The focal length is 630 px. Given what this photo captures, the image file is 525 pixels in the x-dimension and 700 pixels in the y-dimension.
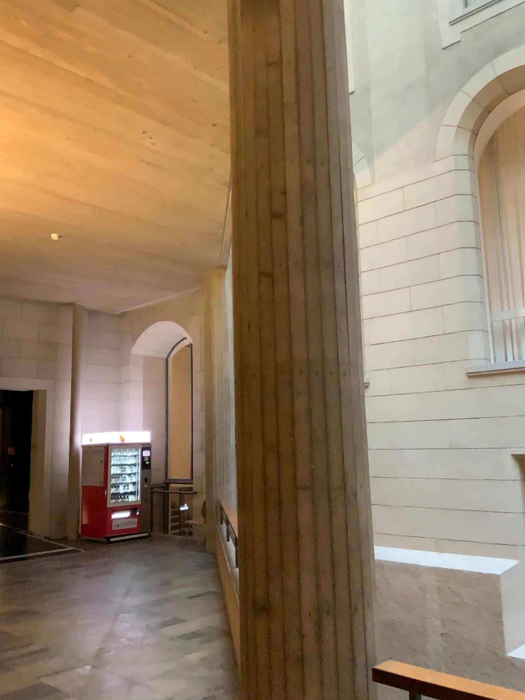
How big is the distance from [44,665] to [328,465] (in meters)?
3.65

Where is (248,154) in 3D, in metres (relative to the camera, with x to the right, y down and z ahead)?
(-0.06, -0.83, 2.66)

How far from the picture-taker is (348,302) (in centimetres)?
251

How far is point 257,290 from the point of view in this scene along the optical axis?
8.25 feet

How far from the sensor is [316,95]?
258 cm

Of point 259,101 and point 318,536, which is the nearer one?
point 318,536

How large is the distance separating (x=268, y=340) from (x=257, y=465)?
1.57ft

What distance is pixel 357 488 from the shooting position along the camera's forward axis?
7.91ft

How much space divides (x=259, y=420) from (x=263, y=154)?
109 cm

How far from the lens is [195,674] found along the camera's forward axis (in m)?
4.67

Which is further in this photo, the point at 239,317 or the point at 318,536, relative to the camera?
the point at 239,317

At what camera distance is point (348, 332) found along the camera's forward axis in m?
2.49

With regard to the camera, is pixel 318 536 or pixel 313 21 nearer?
pixel 318 536

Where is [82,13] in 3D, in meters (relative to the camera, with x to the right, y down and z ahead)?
(-1.25, -2.34, 4.32)

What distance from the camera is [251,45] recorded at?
107 inches

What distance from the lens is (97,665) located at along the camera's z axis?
4.80 m

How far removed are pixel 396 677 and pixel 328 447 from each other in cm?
81

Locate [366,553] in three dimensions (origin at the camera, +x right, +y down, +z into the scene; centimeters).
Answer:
(39, 77, 241)

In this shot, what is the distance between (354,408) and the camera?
8.11 ft

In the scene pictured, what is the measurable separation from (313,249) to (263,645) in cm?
149

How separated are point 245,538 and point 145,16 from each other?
380 cm
